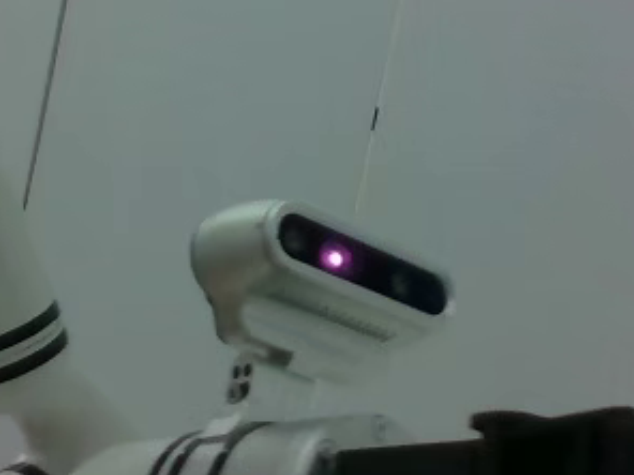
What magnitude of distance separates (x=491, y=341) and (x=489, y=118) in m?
0.240

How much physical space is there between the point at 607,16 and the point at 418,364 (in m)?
0.422

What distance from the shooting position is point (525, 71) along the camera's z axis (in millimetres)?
1395

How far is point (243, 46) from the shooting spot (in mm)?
1407

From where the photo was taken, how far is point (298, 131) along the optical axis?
1.408 meters

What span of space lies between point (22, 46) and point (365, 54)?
375 mm

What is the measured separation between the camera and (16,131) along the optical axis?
4.645ft

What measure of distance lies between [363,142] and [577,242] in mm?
252

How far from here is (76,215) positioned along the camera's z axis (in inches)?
55.79

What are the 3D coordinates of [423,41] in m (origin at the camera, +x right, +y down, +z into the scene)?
(0.114, -0.211, 1.400)

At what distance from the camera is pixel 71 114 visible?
1.414 m

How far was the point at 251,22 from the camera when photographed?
1406 millimetres

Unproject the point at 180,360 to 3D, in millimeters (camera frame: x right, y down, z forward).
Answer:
(-150, 136, 1420)

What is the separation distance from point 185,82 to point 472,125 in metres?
0.315

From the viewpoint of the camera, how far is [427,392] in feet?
4.632

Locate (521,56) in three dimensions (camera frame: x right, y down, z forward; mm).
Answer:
(218, -193, 1395)

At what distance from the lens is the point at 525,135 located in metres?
1.398
